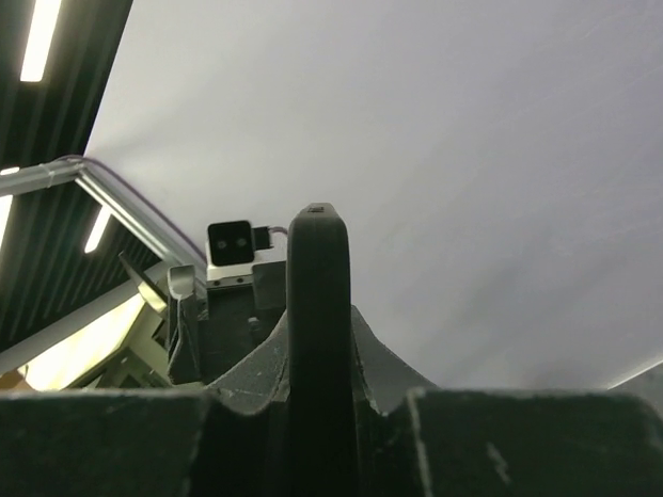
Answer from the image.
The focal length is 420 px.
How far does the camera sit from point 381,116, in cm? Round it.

61 centimetres from the camera.

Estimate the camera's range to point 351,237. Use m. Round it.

0.70 metres, roughly.

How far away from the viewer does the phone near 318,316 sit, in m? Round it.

0.07 metres.

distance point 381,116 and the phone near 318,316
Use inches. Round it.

That's roughly 23 inches.

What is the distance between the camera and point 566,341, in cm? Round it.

The depth is 64 centimetres.

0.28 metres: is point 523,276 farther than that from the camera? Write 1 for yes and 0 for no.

1

